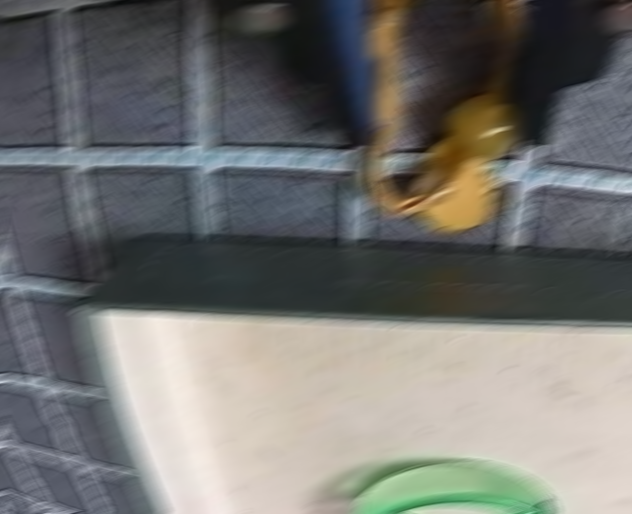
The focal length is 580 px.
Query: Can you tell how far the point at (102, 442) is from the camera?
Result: about 8.2 inches
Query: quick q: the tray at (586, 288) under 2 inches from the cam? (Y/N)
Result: N
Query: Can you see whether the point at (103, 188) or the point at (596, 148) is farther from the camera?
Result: the point at (103, 188)
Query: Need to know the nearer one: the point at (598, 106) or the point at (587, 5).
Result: the point at (587, 5)
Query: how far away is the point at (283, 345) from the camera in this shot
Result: about 6.5 inches
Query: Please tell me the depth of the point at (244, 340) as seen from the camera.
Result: about 6.6 inches
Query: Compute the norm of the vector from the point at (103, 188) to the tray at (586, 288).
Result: about 5.0 inches
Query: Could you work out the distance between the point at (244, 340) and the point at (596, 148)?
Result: about 4.3 inches
